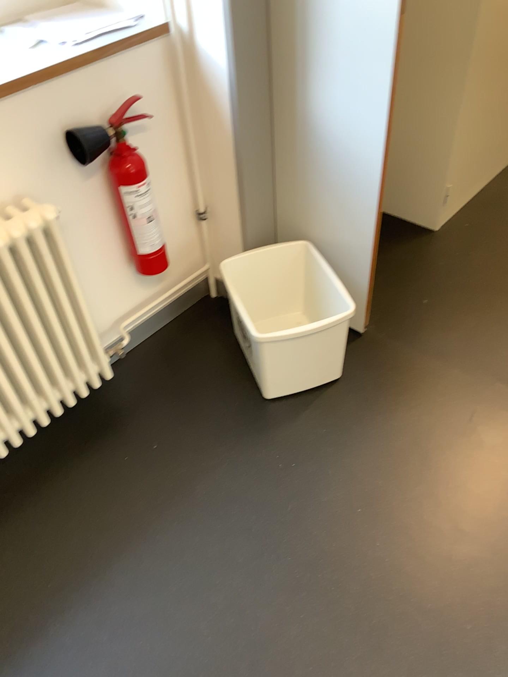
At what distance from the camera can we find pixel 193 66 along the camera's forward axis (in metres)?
1.61

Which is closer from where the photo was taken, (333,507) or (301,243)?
(333,507)

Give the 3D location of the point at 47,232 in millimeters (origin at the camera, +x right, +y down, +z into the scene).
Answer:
(-503, -242, 1378)

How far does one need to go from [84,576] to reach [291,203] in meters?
1.26

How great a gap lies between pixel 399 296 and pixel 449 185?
2.03ft

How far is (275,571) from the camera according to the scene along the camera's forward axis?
141 cm

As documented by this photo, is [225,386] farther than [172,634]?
Yes

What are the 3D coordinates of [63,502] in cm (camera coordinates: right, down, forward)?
(-54, 49, 159)

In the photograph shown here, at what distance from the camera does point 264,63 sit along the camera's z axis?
1.60 meters

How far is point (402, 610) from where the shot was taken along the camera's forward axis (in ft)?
4.37

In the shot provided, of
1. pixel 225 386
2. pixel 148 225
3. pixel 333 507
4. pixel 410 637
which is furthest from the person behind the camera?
pixel 225 386

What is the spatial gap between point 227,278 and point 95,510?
82 cm

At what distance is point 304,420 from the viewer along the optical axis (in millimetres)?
1752

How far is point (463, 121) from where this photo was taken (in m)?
2.17

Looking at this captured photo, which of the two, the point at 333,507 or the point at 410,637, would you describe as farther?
the point at 333,507

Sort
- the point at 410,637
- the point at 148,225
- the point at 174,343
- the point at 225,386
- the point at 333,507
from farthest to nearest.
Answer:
1. the point at 174,343
2. the point at 225,386
3. the point at 148,225
4. the point at 333,507
5. the point at 410,637

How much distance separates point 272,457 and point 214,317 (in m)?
0.67

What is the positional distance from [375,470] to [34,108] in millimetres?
1321

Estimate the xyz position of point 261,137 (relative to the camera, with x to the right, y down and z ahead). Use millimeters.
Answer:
(28, -602, 1745)

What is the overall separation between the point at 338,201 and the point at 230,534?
1.02 meters

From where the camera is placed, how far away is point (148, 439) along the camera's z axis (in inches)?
68.1

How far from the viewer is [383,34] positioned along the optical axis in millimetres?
1344

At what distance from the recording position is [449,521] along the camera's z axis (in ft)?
4.86
